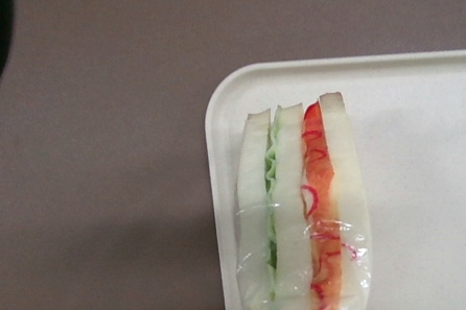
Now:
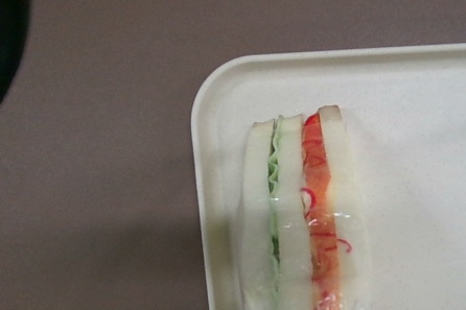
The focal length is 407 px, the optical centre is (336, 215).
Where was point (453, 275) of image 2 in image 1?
[447, 262]
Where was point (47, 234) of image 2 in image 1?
[71, 230]
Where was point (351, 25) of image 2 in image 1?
[351, 34]
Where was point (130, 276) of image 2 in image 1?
[149, 267]
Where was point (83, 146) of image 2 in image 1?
[103, 148]
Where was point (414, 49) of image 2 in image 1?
[409, 56]
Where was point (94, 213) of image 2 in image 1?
[115, 210]
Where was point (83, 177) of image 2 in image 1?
[104, 177]
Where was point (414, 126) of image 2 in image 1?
[409, 126]
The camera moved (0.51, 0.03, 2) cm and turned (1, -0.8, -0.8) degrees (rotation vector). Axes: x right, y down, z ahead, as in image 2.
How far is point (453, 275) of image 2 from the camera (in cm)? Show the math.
Match in image 1: (447, 262)
Lens distortion: small
Corrected for the turn = (447, 262) rotated by (-1, 0.8, 0.8) degrees = (453, 271)
Parallax in y = 271 - 275 = -4 px, too small to triangulate
Estimated depth ≈ 22.6 cm
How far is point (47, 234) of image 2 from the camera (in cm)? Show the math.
Match in image 1: (71, 230)
Lens distortion: small
Corrected for the turn = (71, 230) rotated by (-1, 0.8, 0.8) degrees = (79, 233)
Parallax in x = 79 - 47 = 32 px
Pixels from centre = 79 - 336 = -257 px
Depth = (focal length * move right - pixels from centre * move ahead) / parallax = (407 * 0.51 - (-257) * 2) / 32 = (207.57 - (-514)) / 32 = 721.57 / 32 = 22.5 cm
